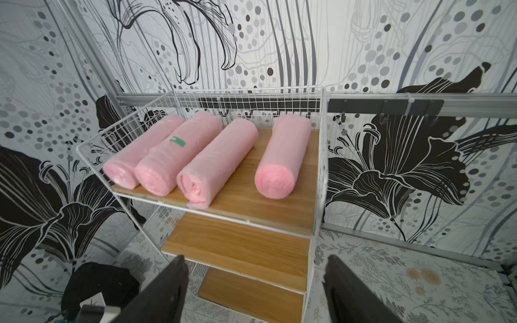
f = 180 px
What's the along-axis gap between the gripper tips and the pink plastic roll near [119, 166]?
143 millimeters
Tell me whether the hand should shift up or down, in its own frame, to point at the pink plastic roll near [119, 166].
down
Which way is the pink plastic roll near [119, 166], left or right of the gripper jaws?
left
